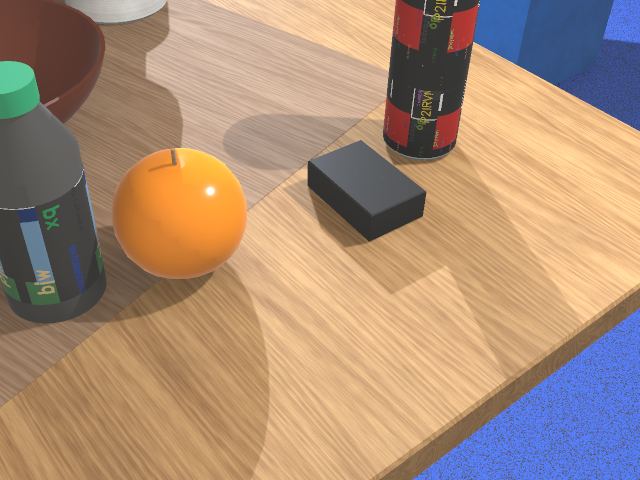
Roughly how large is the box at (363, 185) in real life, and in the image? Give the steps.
Actual span ~ 7.1 cm
Edge pixels: (327, 153), (405, 224)
Span in the image = sqrt((405 - 327)**2 + (224 - 153)**2) = 105 px
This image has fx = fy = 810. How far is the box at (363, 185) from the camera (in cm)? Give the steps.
Depth = focal length * actual span / span in the image = 810 * 7.1 / 105 = 54.8 cm
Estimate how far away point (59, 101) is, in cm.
51.7
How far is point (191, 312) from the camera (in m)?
0.457
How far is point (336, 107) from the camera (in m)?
0.618
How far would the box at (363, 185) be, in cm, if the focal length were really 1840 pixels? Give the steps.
Depth = focal length * actual span / span in the image = 1840 * 7.1 / 105 = 124.4 cm
